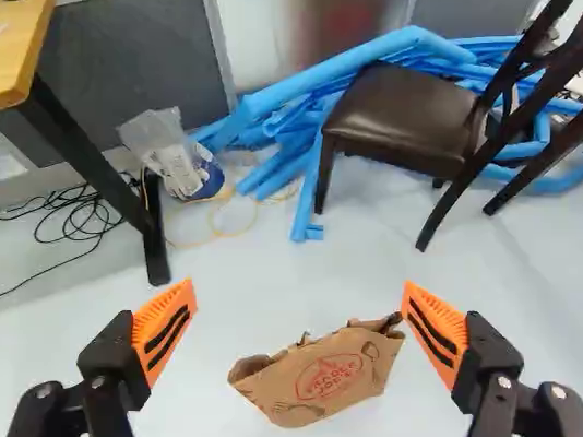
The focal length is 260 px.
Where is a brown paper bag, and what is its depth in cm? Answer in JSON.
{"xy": [299, 386], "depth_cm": 61.2}
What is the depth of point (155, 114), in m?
0.856
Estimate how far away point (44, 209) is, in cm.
112.1
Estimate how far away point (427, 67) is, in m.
1.129
